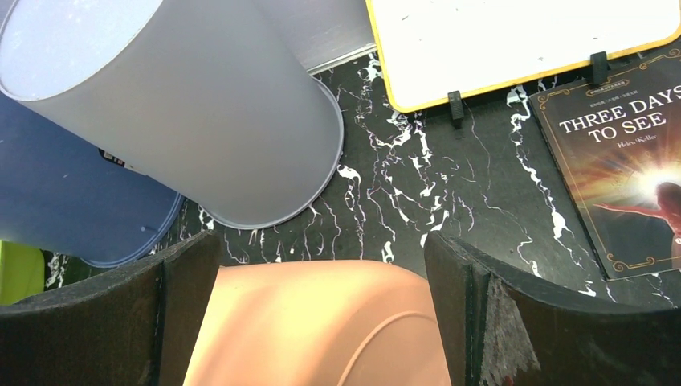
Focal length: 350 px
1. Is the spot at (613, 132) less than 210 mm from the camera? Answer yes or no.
No.
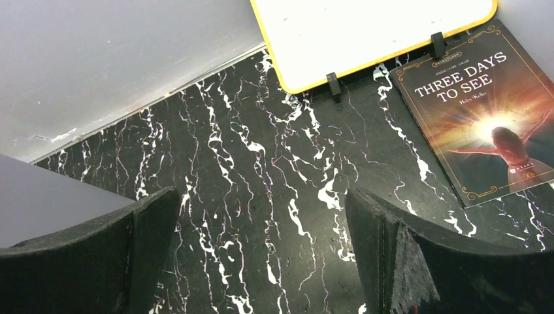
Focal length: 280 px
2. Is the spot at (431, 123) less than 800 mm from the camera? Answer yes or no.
Yes.
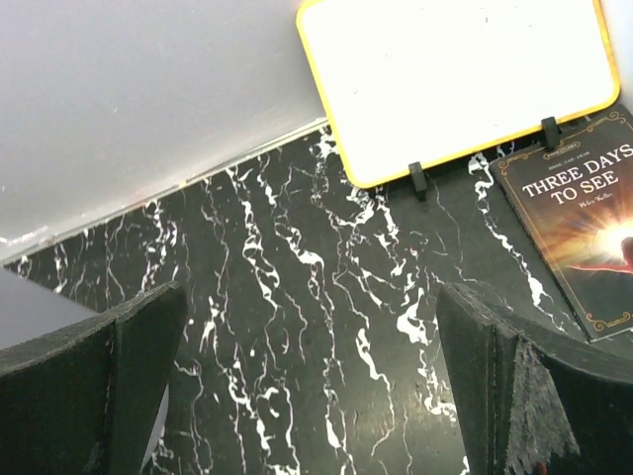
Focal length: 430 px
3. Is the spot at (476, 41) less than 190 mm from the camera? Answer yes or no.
No.
